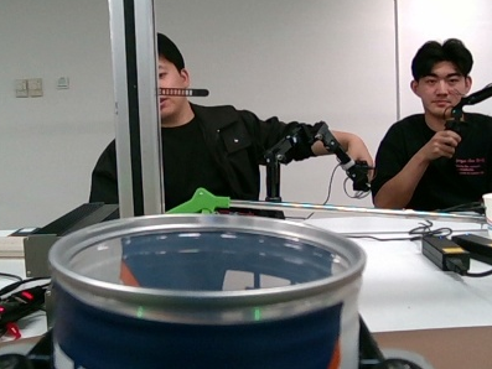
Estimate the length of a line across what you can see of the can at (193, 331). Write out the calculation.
Real size ≈ 6.7 cm
Edges: (53, 331), (357, 331)
Apparent size = 357 - 53 = 304 px
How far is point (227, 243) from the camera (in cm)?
16.1
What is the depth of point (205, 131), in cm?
153.5
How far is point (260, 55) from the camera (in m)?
3.36
